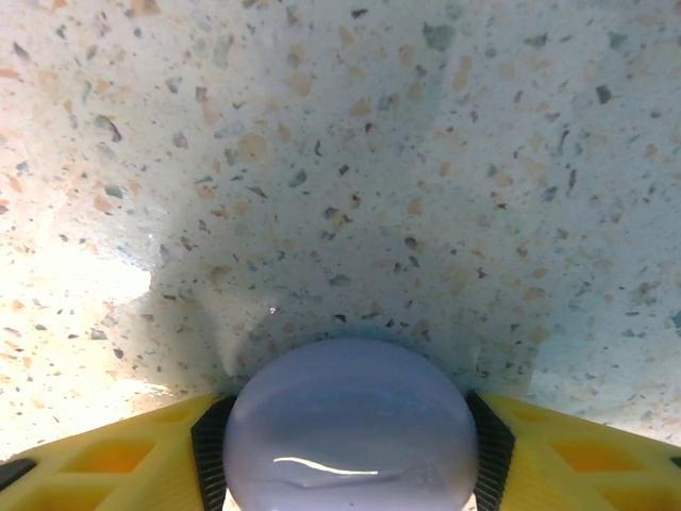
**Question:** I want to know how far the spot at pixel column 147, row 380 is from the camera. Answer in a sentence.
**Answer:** The camera is 8.9 centimeters from the spot at pixel column 147, row 380.

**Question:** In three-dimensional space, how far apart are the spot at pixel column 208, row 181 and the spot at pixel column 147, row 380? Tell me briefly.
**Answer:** Around 4.8 centimeters, point to point.

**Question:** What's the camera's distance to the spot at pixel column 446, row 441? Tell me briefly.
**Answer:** Close to 7.4 centimeters.

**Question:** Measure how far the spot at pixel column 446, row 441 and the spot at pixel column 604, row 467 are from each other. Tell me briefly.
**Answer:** Roughly 2.5 centimeters.

